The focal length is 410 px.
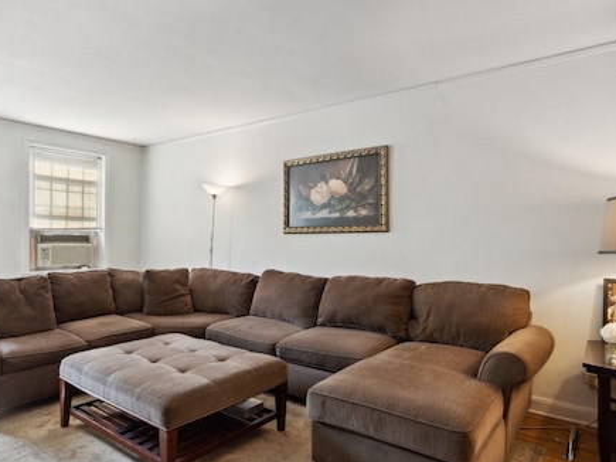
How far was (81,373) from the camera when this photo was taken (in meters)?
2.21

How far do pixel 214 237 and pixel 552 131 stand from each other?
3.36 metres

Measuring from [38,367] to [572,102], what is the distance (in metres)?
3.93

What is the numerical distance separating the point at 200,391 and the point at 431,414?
104cm

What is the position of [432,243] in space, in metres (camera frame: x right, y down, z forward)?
(0.97, 0.10, 3.29)

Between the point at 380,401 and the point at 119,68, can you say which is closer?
the point at 380,401

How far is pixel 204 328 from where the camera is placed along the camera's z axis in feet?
11.2

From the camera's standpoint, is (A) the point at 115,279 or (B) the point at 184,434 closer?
(B) the point at 184,434

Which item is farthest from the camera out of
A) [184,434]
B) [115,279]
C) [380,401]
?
[115,279]

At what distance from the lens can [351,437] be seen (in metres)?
1.88

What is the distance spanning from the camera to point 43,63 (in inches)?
107

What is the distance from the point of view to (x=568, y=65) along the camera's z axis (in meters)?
2.79

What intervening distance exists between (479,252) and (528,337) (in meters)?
0.89

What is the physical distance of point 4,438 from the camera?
2.18 metres

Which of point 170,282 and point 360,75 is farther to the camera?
point 170,282

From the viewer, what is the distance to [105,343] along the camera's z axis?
9.66 ft

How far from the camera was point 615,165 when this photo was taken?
8.81ft

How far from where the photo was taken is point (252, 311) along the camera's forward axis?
3.69 metres

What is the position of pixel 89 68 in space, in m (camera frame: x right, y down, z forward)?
(-1.60, -1.18, 2.85)

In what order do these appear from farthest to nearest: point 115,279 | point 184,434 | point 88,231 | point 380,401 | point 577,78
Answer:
point 88,231, point 115,279, point 577,78, point 184,434, point 380,401

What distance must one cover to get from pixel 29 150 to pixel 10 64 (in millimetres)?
1826

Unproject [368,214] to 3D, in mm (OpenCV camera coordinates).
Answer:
(510, -139, 3570)

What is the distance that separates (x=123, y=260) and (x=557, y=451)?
485 centimetres
